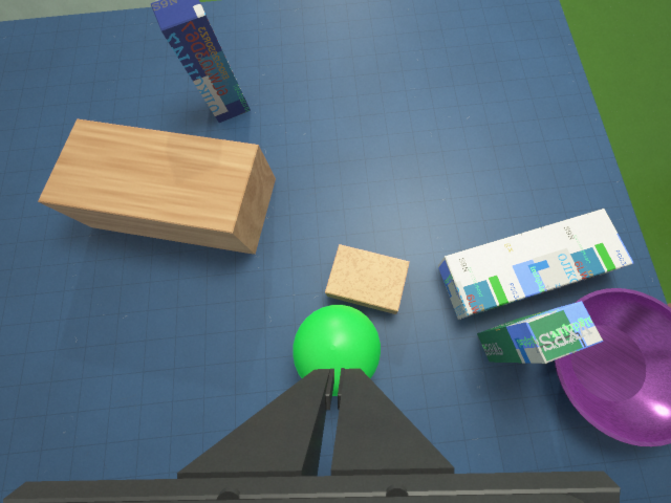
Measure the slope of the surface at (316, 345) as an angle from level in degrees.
22
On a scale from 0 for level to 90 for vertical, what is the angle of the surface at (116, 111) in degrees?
0
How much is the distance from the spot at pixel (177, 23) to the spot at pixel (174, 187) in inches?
4.3
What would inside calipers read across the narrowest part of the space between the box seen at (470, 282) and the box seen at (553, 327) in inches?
0.5
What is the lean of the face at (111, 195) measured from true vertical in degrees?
90
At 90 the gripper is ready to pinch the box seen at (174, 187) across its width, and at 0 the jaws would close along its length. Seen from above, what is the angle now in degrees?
11
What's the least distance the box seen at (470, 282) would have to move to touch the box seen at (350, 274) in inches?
1.0
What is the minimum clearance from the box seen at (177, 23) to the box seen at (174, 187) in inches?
1.9
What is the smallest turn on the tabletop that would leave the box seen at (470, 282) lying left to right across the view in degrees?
16
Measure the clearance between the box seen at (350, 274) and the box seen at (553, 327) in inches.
2.5
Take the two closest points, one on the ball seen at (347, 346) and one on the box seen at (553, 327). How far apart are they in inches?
3.0
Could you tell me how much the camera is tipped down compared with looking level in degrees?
72
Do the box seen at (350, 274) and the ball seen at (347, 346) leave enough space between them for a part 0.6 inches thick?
no
